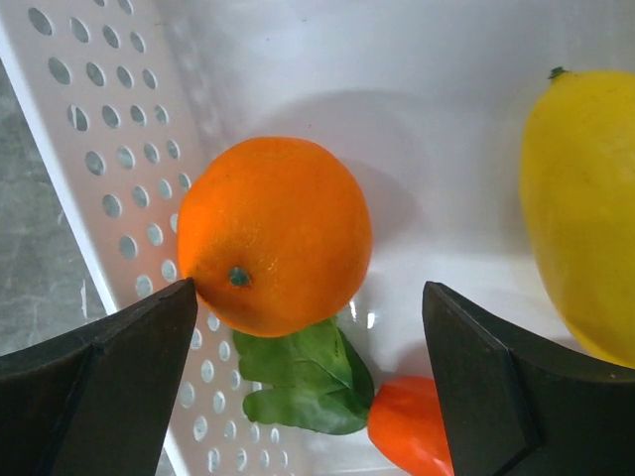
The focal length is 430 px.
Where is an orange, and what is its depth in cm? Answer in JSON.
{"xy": [274, 230], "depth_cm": 13.6}
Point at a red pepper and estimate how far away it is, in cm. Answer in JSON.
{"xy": [405, 428], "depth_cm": 18.0}
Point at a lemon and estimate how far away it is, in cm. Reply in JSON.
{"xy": [630, 197], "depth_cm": 12.7}
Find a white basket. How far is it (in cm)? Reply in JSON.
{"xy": [399, 79], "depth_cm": 18.0}
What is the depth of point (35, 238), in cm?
23.7
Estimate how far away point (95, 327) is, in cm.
10.0
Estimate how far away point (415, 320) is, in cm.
20.9
